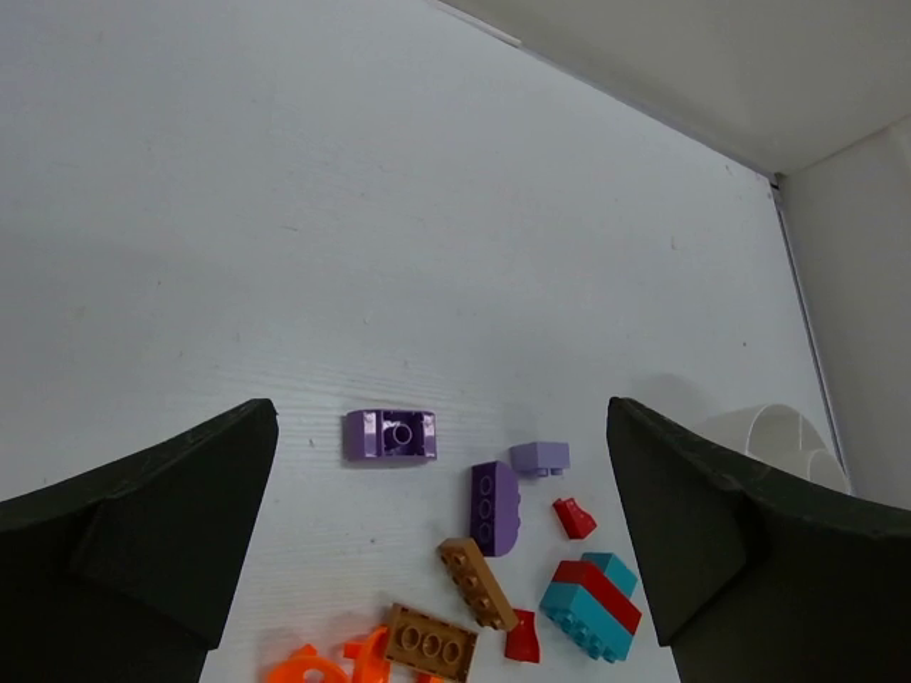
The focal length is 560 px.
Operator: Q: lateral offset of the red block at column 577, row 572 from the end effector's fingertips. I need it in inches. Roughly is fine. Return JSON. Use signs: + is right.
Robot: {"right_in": 4}
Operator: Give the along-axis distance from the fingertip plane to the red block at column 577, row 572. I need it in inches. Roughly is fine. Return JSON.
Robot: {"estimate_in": 2}
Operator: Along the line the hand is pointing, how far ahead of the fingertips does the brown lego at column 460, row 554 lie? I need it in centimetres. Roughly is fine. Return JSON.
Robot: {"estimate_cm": 4}
